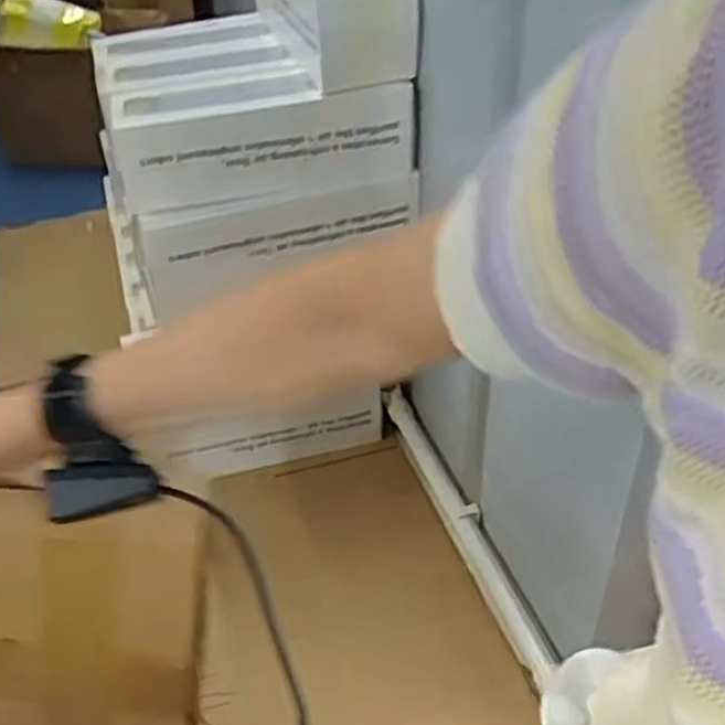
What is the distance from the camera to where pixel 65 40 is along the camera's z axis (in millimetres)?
2050

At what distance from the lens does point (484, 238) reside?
1.014ft

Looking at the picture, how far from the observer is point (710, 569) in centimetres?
26.7

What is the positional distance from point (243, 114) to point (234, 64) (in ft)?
0.443

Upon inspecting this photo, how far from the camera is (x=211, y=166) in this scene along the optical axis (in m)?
0.985

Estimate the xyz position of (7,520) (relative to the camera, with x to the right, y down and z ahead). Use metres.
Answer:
(-0.244, 0.108, 0.572)

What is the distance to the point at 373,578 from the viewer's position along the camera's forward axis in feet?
3.287

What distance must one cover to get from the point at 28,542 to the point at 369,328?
12.21 inches

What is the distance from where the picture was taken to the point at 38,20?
80.37 inches

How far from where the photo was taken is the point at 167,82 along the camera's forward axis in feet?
3.466

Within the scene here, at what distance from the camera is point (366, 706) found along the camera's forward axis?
886mm

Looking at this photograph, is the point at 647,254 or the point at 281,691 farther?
the point at 281,691

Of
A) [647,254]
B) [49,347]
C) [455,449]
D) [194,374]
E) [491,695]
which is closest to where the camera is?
[647,254]

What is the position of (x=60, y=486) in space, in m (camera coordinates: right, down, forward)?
(-0.180, 0.073, 0.498)

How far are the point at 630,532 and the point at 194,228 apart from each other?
0.578 meters

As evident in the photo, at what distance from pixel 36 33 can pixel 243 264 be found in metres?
1.367

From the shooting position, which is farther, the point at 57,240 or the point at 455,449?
the point at 57,240

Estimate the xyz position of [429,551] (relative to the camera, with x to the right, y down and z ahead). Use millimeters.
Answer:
(80, 229, 1047)

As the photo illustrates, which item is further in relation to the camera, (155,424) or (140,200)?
(140,200)

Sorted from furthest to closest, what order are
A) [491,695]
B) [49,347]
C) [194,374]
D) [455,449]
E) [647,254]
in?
[49,347] > [455,449] > [491,695] > [194,374] > [647,254]

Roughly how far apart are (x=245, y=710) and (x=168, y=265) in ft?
1.664

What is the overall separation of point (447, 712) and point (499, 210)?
0.728 m

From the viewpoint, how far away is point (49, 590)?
1.943ft
